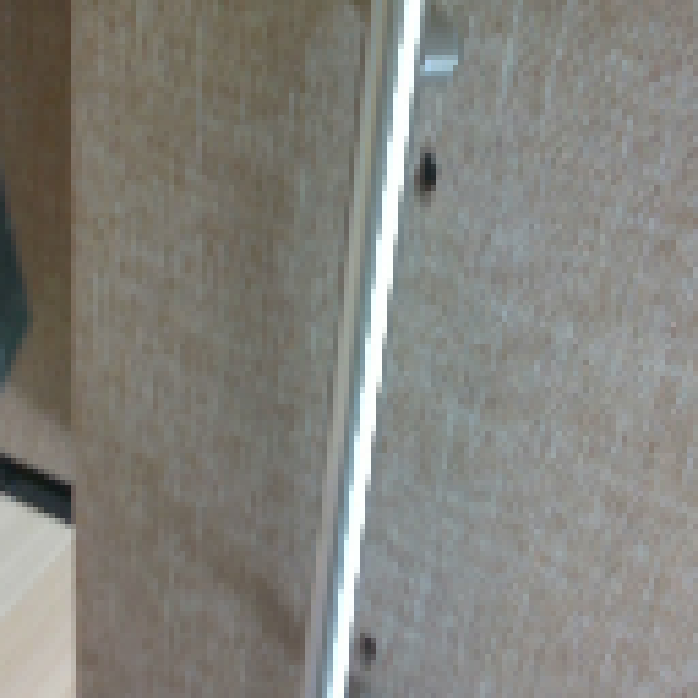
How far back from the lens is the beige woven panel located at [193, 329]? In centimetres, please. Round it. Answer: Depth: 19 cm.
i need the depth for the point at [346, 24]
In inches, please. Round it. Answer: It's about 6 in away.
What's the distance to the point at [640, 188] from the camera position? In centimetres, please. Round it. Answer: The camera is 14 cm from the point at [640, 188].
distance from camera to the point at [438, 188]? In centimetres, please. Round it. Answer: The camera is 15 cm from the point at [438, 188].
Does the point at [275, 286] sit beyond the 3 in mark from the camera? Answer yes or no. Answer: Yes.
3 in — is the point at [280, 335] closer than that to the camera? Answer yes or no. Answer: No.
